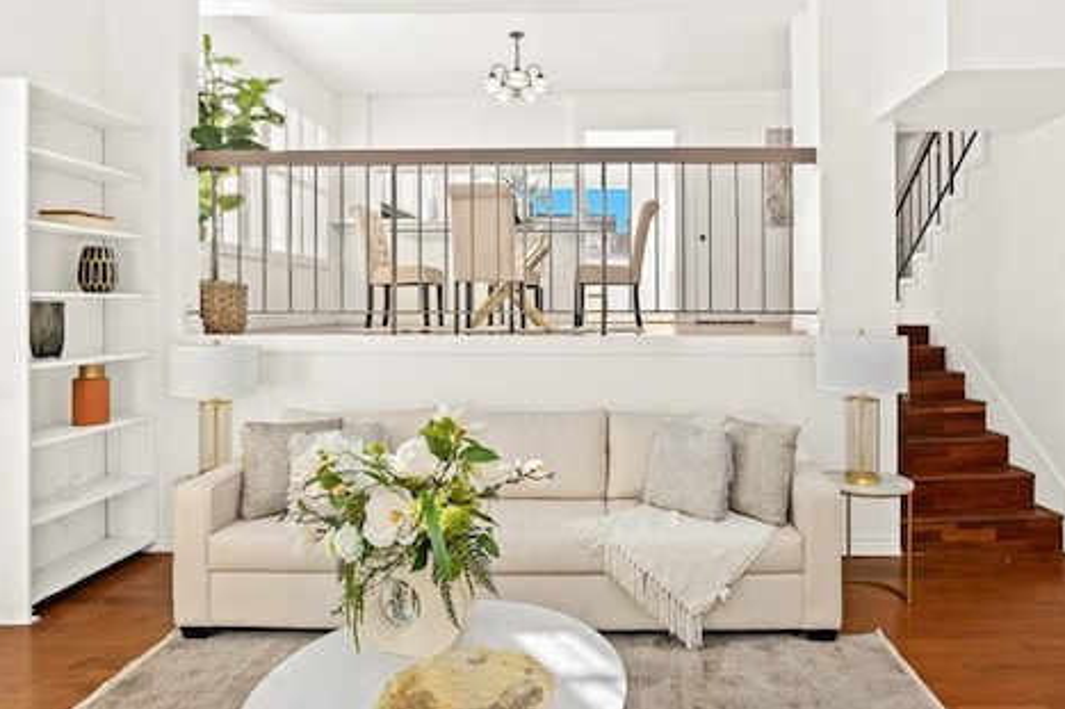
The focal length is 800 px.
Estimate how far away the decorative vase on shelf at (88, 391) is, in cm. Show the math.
Edge pixels: (91, 364), (90, 426)
Actual size ≈ 31.6 cm
Apparent size = √((91 - 90)² + (426 - 364)²) = 62 px
Distance = focal length · actual size / apparent size = 800 · 31.6 / 62 = 407.7 cm
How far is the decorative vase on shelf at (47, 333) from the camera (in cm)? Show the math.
Edge pixels: (46, 300), (46, 359)
Actual size ≈ 27.8 cm
Apparent size = 359 - 300 = 59 px
Distance = focal length · actual size / apparent size = 800 · 27.8 / 59 = 376.9 cm
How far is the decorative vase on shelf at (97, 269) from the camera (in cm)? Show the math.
Edge pixels: (97, 244), (97, 294)
Actual size ≈ 25.5 cm
Apparent size = 294 - 244 = 50 px
Distance = focal length · actual size / apparent size = 800 · 25.5 / 50 = 408.0 cm
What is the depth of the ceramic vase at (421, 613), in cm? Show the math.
Edge pixels: (363, 614), (471, 614)
Actual size ≈ 28.9 cm
Apparent size = 471 - 363 = 108 px
Distance = focal length · actual size / apparent size = 800 · 28.9 / 108 = 214.1 cm
